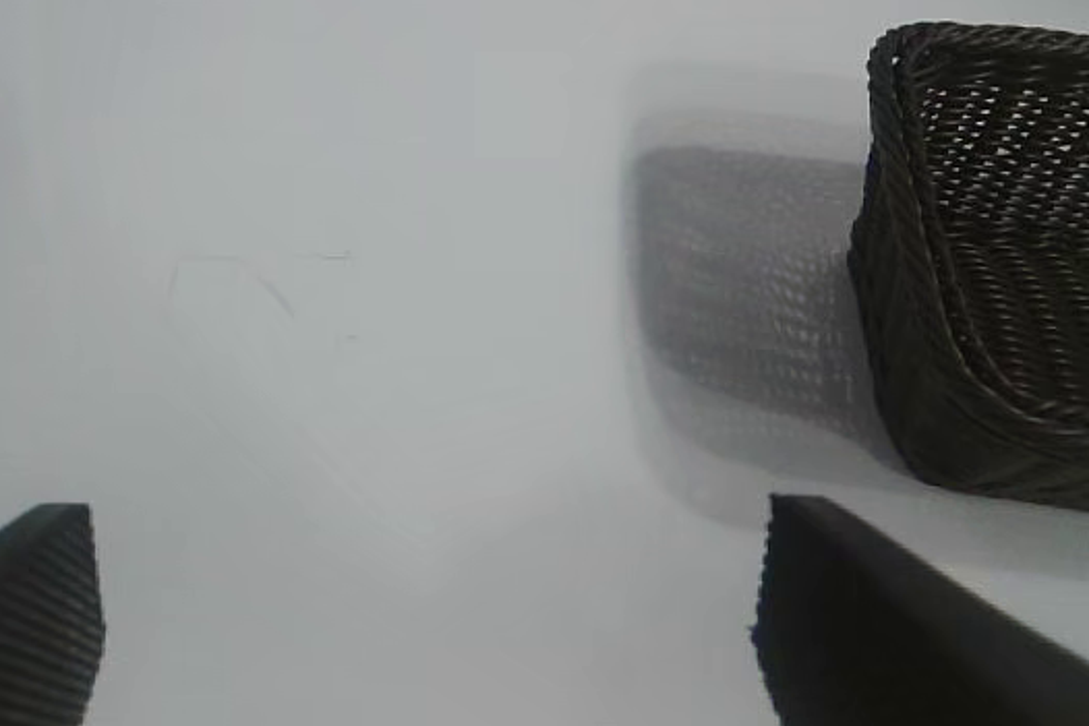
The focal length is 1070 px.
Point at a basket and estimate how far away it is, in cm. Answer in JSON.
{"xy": [986, 249], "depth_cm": 48.8}
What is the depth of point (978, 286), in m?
0.47
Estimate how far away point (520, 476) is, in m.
0.40
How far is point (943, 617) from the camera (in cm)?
9.3
